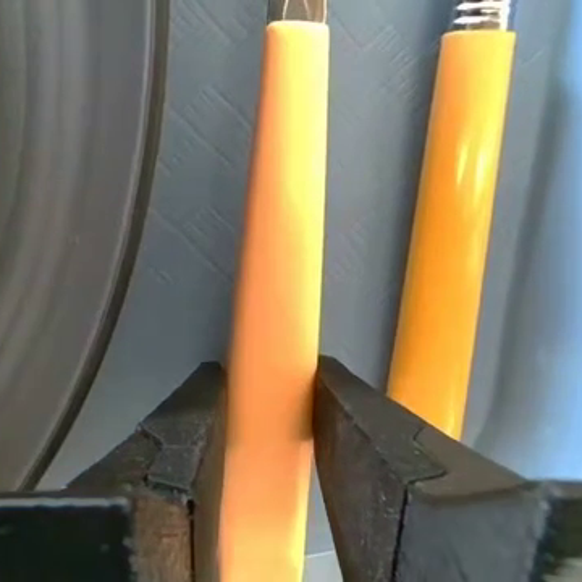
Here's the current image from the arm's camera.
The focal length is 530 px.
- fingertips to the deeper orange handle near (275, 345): 19 millimeters
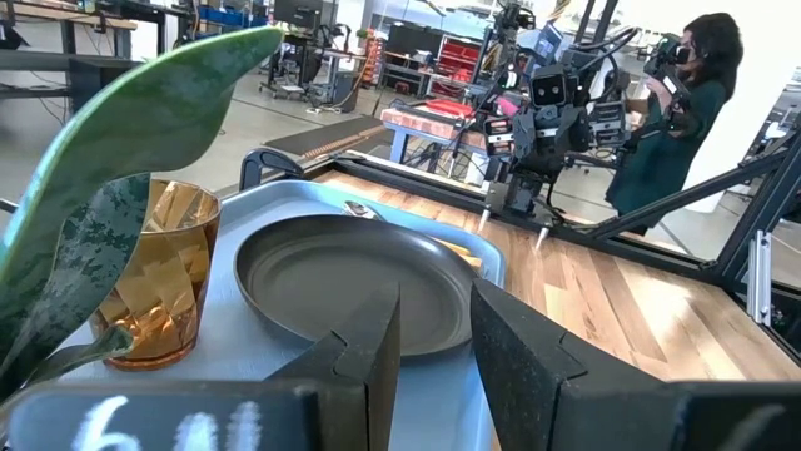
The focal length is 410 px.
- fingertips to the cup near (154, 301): 224 millimeters
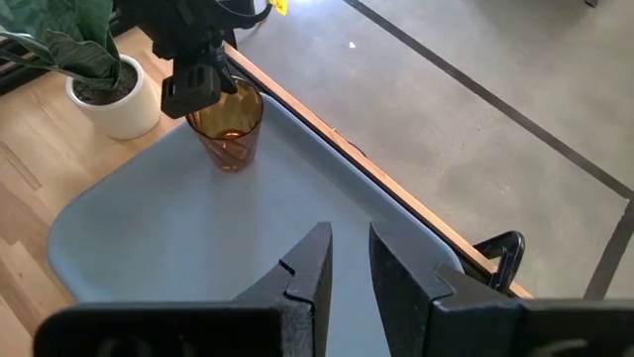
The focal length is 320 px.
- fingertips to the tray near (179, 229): 375 millimeters
